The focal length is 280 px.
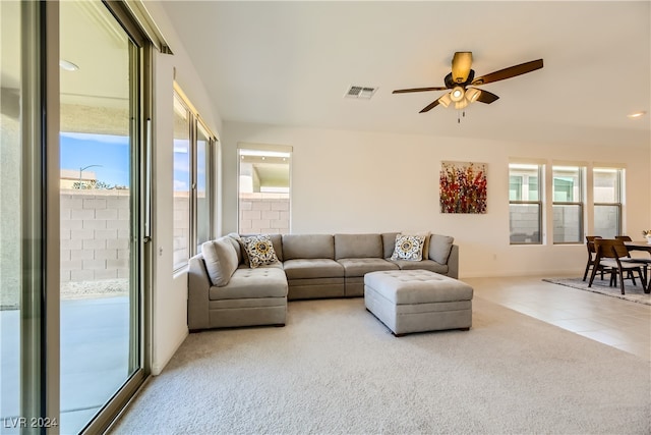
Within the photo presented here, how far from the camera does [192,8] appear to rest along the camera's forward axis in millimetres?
1957

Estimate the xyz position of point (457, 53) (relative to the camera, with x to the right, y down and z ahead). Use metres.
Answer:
(1.13, -1.41, 2.42)

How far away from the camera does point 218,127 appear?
4121 millimetres

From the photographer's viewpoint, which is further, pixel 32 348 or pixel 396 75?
pixel 396 75

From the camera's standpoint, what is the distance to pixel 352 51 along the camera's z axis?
246cm

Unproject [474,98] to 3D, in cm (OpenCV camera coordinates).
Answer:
(139, -111, 263)

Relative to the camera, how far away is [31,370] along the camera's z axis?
1005 millimetres

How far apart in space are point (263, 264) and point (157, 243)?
1.86 m

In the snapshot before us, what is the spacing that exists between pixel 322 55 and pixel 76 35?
1.76 metres

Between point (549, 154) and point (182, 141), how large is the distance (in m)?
6.41

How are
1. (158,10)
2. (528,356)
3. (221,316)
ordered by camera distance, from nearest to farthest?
(158,10) < (528,356) < (221,316)

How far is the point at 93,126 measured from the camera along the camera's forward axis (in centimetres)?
149

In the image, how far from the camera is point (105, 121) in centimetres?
159

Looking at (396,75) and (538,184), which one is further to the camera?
(538,184)

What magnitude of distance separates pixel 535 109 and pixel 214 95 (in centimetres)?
422

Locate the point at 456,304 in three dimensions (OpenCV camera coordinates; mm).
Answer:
(1236, 817, 2656)

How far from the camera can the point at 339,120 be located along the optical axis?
4.34m

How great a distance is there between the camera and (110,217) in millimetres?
1626

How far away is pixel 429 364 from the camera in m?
2.07

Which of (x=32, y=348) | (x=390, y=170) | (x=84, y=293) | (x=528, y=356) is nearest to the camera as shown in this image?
(x=32, y=348)

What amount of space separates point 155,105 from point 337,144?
325 cm

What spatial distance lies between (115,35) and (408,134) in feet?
14.2

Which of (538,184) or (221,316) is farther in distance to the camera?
(538,184)
